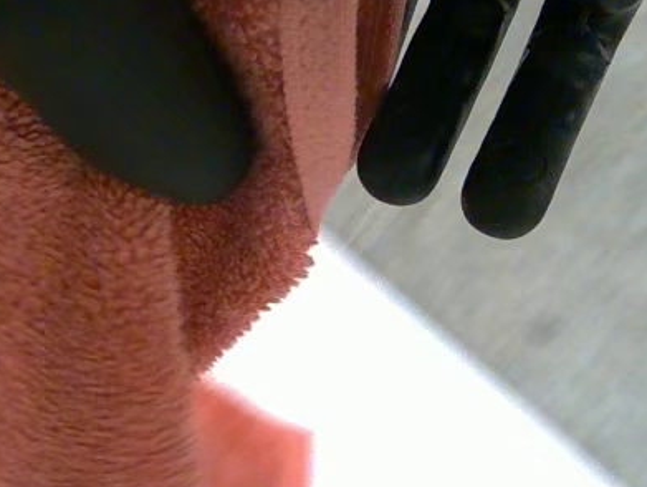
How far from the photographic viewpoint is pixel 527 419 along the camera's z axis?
61.5 centimetres

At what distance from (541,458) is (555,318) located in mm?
133

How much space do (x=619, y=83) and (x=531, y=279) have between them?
7.72 inches

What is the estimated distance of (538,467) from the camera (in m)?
0.541

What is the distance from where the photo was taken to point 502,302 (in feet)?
2.133

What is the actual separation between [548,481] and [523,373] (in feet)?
0.432

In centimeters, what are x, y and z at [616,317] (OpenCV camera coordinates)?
(26.8, 6.7, 60.7)

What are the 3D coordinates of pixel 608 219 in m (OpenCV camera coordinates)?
(0.260, -0.022, 0.603)

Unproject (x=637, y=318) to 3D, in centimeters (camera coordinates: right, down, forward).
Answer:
(28.4, 6.8, 59.9)

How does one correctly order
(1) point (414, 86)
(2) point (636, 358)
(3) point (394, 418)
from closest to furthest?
1. (1) point (414, 86)
2. (3) point (394, 418)
3. (2) point (636, 358)

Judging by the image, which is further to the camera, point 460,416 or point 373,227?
point 373,227

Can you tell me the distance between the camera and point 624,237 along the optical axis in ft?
1.961

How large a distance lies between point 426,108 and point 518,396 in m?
0.568

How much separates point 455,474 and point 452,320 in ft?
0.777

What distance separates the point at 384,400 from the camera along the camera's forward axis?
47.5cm

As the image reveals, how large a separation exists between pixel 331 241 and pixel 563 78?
0.585 metres

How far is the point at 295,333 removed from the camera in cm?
47.8

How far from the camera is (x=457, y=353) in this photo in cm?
64.4

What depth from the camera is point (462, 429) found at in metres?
0.516

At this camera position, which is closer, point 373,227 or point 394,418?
point 394,418

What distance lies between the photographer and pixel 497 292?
2.136 ft

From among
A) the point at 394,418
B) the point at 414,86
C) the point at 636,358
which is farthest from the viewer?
the point at 636,358

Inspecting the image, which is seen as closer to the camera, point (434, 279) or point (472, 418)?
point (472, 418)
